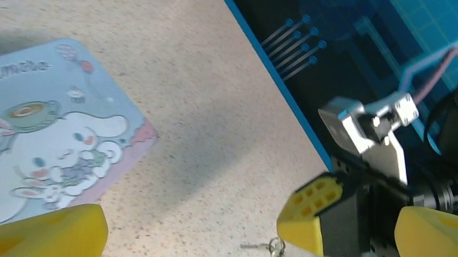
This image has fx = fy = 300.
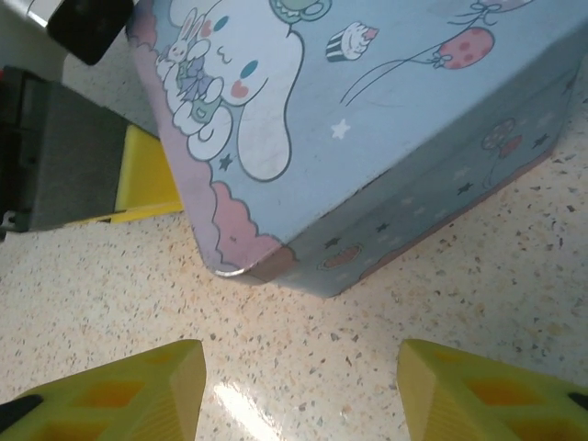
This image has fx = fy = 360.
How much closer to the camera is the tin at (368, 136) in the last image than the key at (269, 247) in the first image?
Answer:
33.9 centimeters
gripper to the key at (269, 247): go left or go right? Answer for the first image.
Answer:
right
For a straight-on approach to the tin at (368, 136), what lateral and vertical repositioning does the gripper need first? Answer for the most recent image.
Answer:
right: 1.8 centimeters, up: 5.0 centimeters
